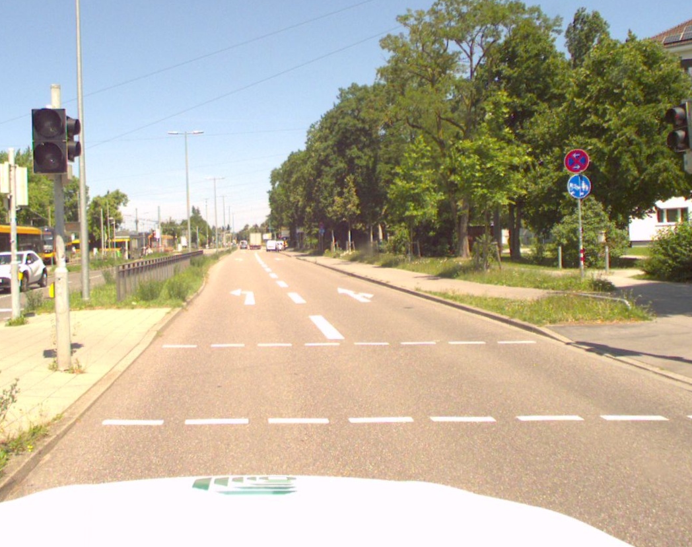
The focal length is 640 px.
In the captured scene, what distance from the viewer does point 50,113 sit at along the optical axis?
22.2ft

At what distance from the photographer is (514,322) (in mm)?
11823

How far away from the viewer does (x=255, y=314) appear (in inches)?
529

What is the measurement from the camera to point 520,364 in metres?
8.25

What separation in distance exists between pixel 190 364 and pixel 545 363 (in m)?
4.28

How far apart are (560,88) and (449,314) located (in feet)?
93.5

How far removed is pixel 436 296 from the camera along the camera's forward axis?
16.6 metres

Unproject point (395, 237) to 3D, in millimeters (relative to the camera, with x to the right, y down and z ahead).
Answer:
(3387, -2855, 51116)

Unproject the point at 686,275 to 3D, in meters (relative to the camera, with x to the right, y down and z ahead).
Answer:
(8.80, -0.03, 19.04)

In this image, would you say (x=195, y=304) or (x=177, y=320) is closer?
(x=177, y=320)

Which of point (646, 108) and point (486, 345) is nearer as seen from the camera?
point (486, 345)

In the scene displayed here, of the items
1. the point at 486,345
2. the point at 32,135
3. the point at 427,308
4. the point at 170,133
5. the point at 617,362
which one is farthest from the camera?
the point at 170,133

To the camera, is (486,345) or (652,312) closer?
(486,345)

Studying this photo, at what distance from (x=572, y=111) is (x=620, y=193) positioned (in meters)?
7.94

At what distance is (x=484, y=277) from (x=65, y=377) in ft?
52.7

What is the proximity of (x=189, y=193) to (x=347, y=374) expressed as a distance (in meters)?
35.0

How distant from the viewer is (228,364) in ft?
26.1

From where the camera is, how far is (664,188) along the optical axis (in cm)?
2858

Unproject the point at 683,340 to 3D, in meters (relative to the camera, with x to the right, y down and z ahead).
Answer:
(4.42, 0.86, 9.71)

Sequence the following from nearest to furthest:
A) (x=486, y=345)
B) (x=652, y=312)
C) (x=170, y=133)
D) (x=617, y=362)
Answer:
(x=617, y=362), (x=486, y=345), (x=652, y=312), (x=170, y=133)

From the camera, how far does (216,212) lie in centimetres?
6925

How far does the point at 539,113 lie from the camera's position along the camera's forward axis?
1576 inches

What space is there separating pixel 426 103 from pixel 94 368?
28.4 meters
